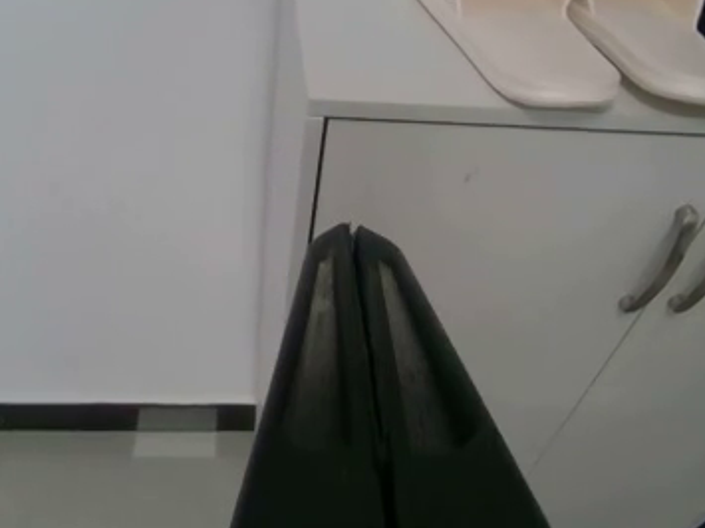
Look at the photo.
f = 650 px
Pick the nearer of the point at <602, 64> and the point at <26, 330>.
the point at <602, 64>
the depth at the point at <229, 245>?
63.4cm
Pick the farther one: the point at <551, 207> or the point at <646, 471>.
the point at <646, 471>
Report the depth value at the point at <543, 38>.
31.8cm
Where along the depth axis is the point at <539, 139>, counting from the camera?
30.4cm
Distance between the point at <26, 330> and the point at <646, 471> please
62.4cm
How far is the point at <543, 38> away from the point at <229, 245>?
39.1cm
